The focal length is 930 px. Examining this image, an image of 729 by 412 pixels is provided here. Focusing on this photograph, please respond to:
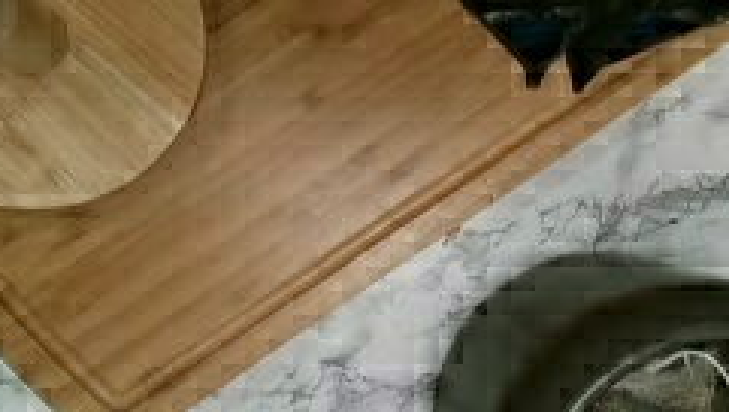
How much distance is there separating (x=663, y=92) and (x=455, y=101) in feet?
0.350

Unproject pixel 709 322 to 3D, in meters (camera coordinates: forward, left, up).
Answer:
(0.313, -0.117, -0.039)

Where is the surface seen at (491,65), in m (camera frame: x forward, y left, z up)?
(0.431, -0.059, 0.065)

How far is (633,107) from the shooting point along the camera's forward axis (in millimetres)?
452

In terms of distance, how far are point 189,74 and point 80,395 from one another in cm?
15.2

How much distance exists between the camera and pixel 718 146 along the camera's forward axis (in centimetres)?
45.5

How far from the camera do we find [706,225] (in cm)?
45.5

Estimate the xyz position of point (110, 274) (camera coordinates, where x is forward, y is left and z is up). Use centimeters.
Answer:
(42.1, 11.4, -3.1)

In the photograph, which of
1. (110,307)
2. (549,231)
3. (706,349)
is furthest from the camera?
(549,231)

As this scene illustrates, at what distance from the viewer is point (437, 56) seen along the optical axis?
1.408 ft

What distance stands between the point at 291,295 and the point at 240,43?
11.5 centimetres

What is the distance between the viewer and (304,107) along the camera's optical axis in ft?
1.392

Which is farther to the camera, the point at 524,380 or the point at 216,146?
the point at 216,146

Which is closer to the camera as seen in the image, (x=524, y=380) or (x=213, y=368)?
(x=524, y=380)

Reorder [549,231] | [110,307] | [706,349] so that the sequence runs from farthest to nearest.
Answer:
1. [549,231]
2. [110,307]
3. [706,349]

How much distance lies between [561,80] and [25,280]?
0.259 m

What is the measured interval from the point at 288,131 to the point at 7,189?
12.1 centimetres

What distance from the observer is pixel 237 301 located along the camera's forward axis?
424mm

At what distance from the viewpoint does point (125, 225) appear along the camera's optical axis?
0.421 meters

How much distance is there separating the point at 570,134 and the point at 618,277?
0.083m

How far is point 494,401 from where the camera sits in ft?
1.102

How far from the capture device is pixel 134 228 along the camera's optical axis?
16.57 inches

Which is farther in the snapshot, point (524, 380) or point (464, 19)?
point (464, 19)
